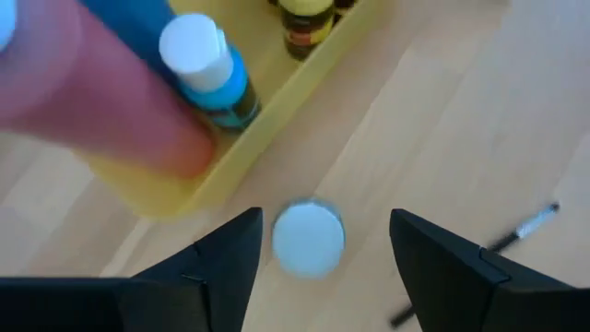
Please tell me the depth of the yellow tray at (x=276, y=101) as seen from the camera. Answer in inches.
It's 6.1 in away.

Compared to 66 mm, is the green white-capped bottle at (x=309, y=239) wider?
No.

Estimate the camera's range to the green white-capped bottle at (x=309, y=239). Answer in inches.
It's about 4.3 in away.

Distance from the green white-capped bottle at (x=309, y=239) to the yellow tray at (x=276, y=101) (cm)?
Roughly 7.8 cm in a straight line.

